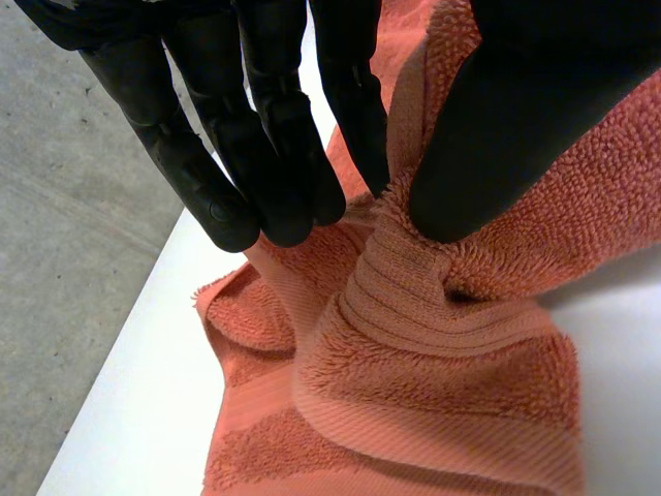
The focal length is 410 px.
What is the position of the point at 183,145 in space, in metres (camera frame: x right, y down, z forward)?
(-0.043, -0.031, 0.118)

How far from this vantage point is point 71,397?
1.477 feet

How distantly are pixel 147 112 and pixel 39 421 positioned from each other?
0.465 meters

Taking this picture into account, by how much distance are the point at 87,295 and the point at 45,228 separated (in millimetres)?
86

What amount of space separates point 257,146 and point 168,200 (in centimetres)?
47.0

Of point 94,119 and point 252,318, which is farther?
point 94,119

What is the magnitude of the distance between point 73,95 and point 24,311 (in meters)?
0.255

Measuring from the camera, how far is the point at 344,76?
0.443 feet

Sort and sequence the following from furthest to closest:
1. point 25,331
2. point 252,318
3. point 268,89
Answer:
point 25,331, point 252,318, point 268,89

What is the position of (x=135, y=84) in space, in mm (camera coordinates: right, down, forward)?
(-51, -44, 106)

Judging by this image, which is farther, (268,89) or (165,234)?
(165,234)

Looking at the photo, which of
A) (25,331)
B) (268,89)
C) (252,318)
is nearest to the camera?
(268,89)

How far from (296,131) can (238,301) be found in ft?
0.400

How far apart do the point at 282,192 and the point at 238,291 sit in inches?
4.72

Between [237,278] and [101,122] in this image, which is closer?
[237,278]

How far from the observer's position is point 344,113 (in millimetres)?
139

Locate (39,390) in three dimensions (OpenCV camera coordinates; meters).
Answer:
(-0.313, 0.149, 0.431)

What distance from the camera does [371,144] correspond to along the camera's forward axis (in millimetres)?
138

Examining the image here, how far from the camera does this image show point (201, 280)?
1.296 ft

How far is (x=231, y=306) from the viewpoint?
22.4 centimetres

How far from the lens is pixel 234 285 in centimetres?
22.9

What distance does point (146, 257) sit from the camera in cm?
52.1

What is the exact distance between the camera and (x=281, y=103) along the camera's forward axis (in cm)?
13.2
